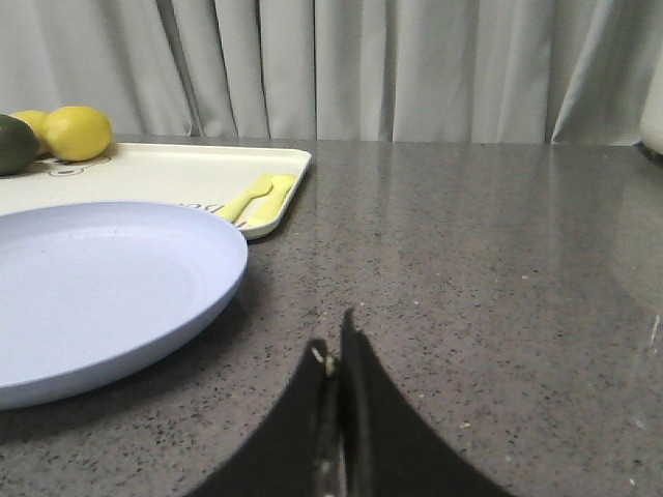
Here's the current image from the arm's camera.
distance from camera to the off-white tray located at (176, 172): 0.583m
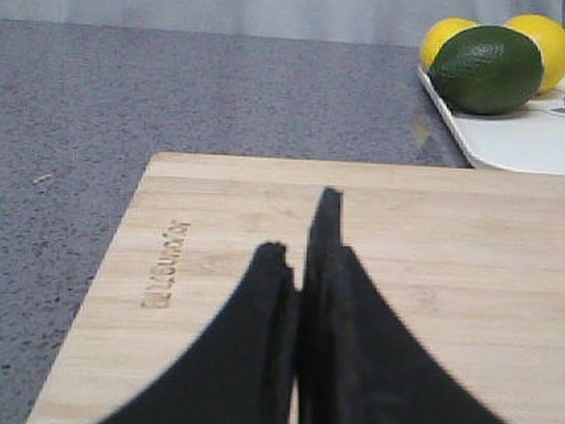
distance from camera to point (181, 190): 0.370m
